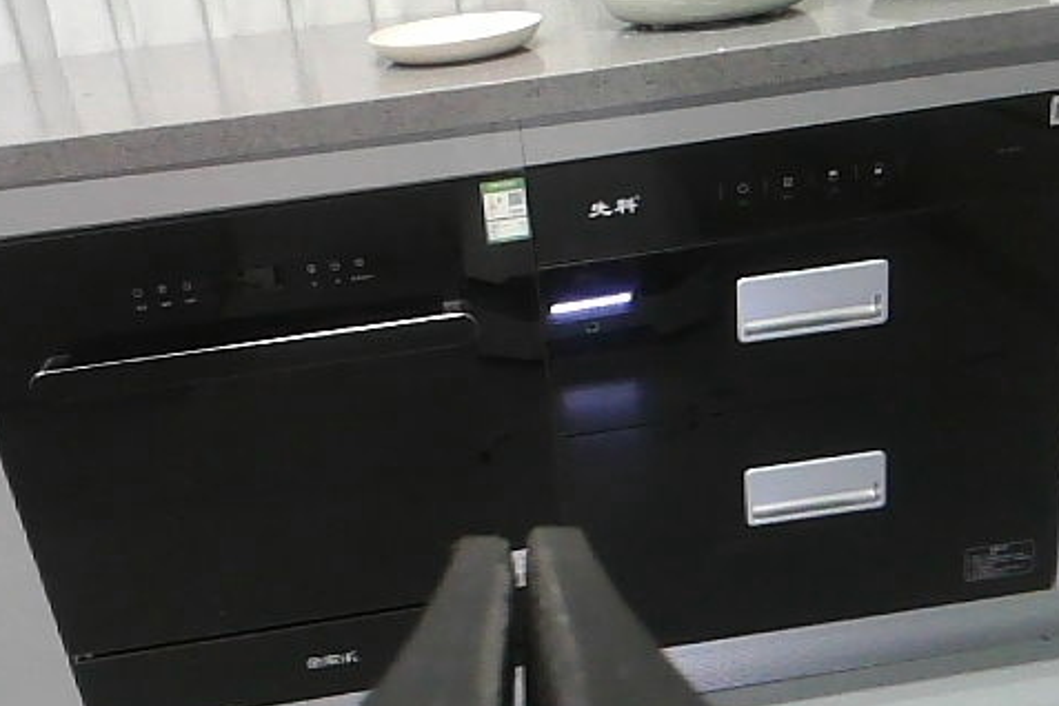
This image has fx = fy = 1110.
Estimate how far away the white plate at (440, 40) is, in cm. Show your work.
True size ≈ 16.7 cm
Endpoints: (379, 49), (535, 27)
Size in the image = √((535 − 379)² + (49 − 27)²) = 158 px
Depth = focal length × true size ÷ size in the image = 1110 × 16.7 ÷ 158 = 117.3 cm
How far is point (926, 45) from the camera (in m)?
1.079
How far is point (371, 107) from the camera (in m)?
1.062
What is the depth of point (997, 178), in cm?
115.5
